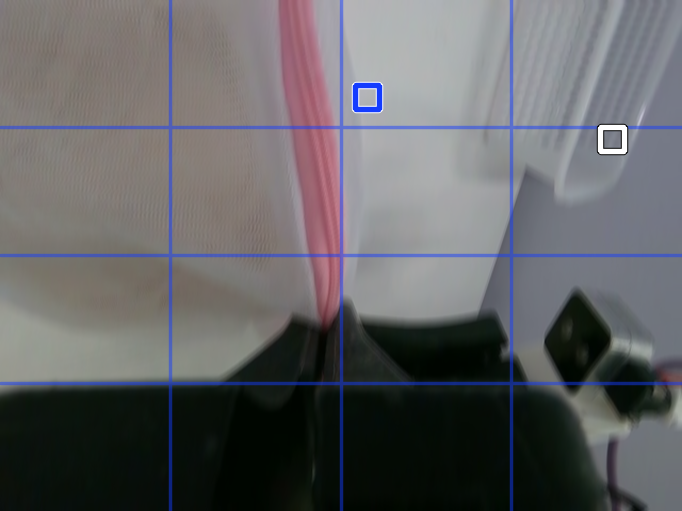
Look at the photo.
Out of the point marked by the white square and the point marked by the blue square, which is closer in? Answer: point marked by the blue square
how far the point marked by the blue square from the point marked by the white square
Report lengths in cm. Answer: 41.2
